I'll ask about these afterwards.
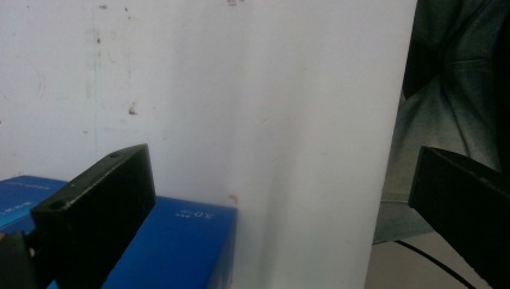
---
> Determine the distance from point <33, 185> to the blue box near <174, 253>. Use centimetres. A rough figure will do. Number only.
18
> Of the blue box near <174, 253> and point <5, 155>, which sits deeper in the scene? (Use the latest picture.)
point <5, 155>
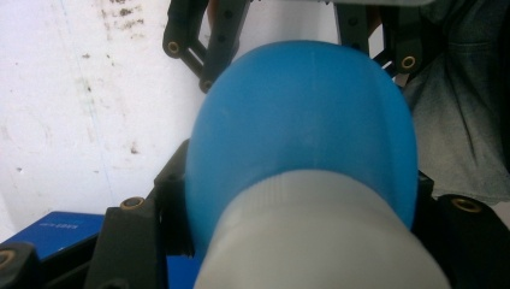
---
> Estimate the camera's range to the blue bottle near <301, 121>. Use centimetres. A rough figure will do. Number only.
8
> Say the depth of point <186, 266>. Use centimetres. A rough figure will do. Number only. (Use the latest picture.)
24
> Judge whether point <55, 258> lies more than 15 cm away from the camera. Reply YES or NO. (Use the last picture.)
NO
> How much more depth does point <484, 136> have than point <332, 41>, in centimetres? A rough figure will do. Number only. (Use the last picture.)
10
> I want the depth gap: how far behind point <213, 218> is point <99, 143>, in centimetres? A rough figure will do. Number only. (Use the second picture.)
20
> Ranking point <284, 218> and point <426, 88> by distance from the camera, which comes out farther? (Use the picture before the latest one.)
point <426, 88>
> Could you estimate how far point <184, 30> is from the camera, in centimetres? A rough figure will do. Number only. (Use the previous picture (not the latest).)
25
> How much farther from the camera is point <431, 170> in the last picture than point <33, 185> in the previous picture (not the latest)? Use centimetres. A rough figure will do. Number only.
8
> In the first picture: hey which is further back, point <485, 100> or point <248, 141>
point <485, 100>
